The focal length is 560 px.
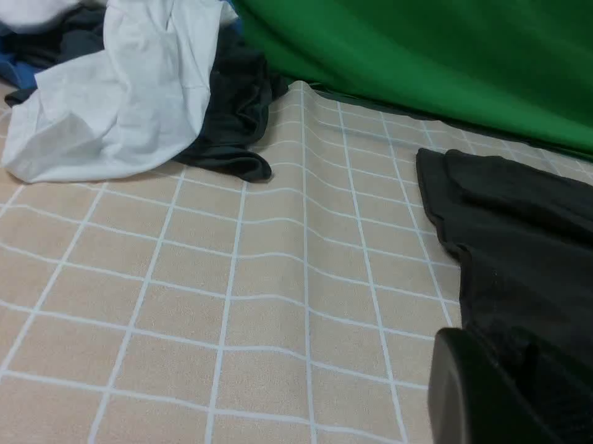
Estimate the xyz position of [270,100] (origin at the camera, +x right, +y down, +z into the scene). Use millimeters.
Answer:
(-25, -115, 525)

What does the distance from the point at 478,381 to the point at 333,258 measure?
28.4 cm

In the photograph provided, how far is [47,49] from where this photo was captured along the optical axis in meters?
0.47

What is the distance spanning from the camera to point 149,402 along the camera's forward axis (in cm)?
24.9

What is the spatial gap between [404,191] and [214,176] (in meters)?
0.17

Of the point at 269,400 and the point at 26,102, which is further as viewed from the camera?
the point at 26,102

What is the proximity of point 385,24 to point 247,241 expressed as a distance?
0.35 m

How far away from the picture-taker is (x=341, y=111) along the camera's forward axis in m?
0.59

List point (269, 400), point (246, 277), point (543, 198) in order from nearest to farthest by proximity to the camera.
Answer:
point (269, 400), point (246, 277), point (543, 198)

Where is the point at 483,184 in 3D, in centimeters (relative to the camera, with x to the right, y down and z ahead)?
(16.7, -3.4, 51.0)

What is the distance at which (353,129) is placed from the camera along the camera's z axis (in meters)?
0.57

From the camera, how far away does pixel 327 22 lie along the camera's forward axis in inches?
23.65

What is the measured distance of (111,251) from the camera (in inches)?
12.81

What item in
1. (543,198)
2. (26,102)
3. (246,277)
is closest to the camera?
(246,277)

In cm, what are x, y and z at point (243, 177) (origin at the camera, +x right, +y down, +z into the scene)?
(-4.2, -3.5, 43.2)

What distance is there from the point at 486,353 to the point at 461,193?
0.40m

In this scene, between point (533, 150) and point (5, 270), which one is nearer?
point (5, 270)

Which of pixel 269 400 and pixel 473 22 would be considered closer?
pixel 269 400

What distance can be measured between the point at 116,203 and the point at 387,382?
0.20 meters

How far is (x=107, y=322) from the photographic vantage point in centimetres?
28.1

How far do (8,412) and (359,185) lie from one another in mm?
321

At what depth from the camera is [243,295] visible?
321 mm

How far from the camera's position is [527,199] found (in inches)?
18.85
